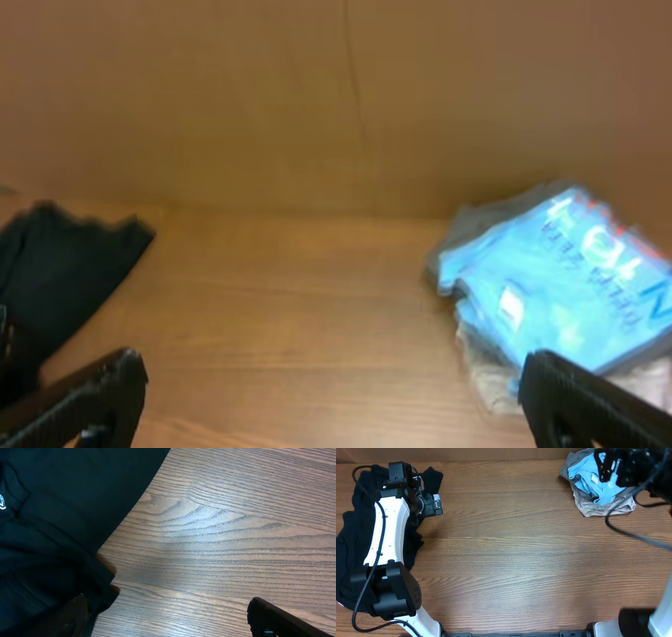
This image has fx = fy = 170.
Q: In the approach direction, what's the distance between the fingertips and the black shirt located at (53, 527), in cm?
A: 12.2
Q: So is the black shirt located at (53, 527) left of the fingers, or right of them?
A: left
